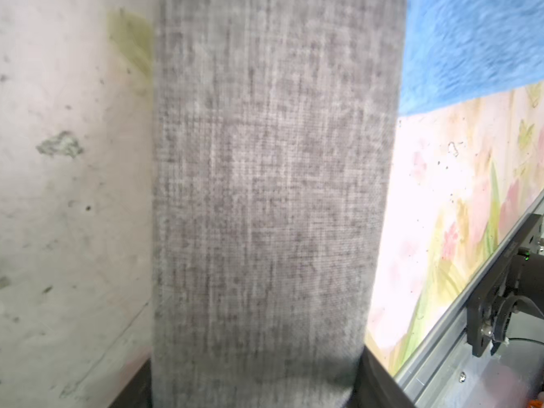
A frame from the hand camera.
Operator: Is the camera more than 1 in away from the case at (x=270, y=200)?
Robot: Yes
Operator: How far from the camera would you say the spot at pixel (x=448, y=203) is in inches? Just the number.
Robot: 8.6
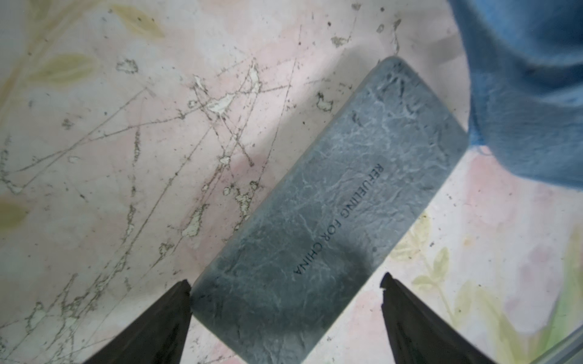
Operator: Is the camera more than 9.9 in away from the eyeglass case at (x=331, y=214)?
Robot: No
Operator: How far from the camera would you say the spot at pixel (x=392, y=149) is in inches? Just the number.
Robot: 4.1
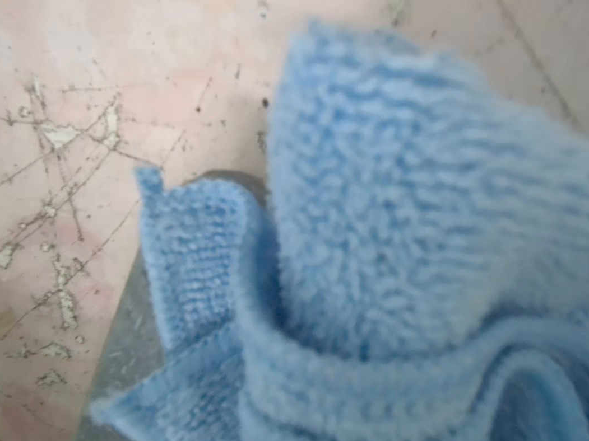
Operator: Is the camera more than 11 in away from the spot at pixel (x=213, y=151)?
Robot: No
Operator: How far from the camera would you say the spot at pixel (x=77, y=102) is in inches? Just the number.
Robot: 5.7
